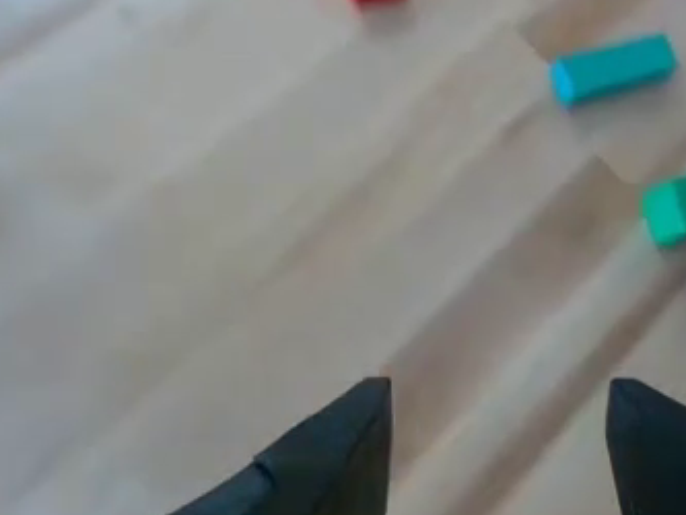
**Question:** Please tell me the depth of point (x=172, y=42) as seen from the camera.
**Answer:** approx. 35.5 cm

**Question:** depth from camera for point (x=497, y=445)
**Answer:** approx. 31.6 cm

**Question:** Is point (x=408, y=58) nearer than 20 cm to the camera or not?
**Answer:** no

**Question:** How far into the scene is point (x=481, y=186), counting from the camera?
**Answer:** approx. 35.0 cm

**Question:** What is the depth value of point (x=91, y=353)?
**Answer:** approx. 31.5 cm

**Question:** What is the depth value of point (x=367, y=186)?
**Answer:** approx. 34.5 cm

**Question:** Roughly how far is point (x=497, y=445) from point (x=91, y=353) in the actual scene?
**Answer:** approx. 19.2 cm

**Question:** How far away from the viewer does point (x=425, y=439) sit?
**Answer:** approx. 31.5 cm

